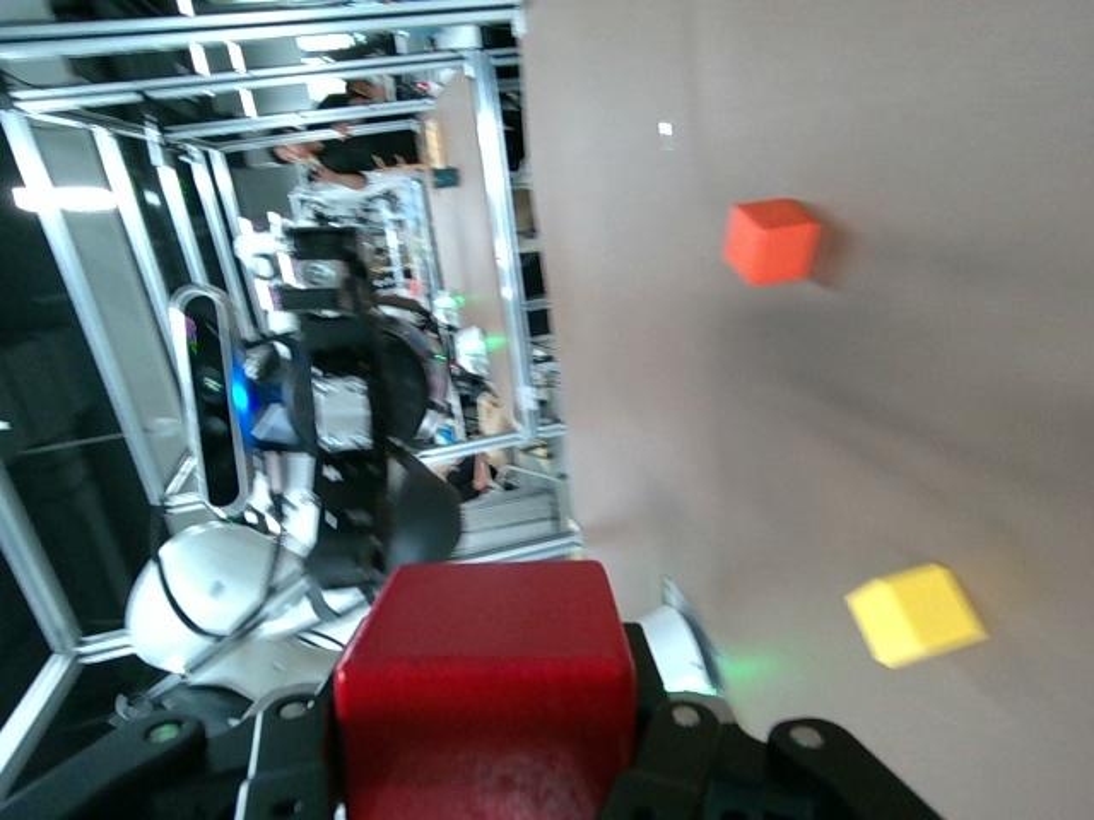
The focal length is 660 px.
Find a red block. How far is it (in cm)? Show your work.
Location: (488, 691)
Opposite edges: (335, 691), (635, 691)
Size in pixels = 635 - 335 = 300 px
Physical size ≈ 5.1 cm
Depth = focal length * physical size / size in pixels = 660 * 5.1 / 300 = 11.2 cm
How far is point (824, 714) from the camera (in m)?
0.641
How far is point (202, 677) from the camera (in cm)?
58.8
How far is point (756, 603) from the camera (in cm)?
74.1
